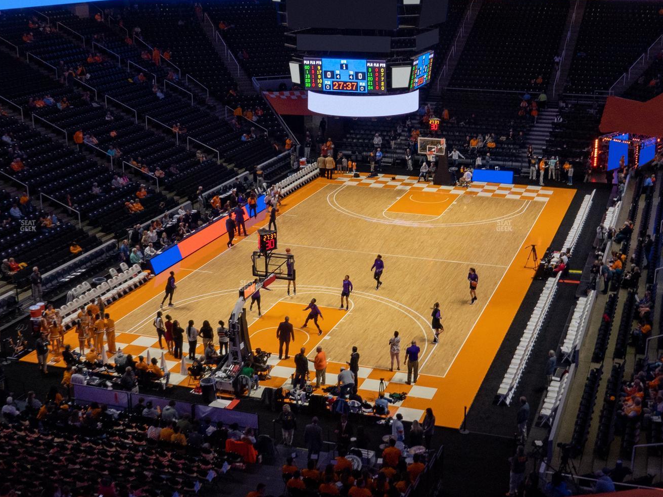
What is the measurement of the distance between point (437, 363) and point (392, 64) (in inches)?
349

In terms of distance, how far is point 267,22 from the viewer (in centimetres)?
5091

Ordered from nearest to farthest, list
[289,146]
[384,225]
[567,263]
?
1. [567,263]
2. [384,225]
3. [289,146]

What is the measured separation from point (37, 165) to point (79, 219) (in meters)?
3.32

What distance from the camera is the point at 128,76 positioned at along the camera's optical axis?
42841mm

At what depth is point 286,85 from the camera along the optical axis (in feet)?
157

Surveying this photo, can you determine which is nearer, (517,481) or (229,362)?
(517,481)

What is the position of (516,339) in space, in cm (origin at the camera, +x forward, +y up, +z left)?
(2453, -234, -474)

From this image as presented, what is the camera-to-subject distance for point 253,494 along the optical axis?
15.4 m

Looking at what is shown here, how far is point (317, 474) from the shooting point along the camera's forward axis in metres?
16.8

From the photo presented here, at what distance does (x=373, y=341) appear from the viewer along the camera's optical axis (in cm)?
2469

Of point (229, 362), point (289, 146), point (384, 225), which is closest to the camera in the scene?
point (229, 362)

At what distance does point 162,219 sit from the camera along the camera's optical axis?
3296 cm

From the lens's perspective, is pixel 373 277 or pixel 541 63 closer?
pixel 373 277

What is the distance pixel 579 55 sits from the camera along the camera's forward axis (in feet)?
154

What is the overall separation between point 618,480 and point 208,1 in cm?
4067

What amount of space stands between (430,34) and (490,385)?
37.2ft

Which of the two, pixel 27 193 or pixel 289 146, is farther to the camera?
pixel 289 146

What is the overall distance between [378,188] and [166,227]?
444 inches

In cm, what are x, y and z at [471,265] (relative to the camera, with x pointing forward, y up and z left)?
(3036, -54, -445)

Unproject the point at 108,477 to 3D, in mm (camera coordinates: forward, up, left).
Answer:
(16426, -3864, 3756)

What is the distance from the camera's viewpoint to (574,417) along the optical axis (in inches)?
775

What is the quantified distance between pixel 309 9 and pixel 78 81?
1700cm
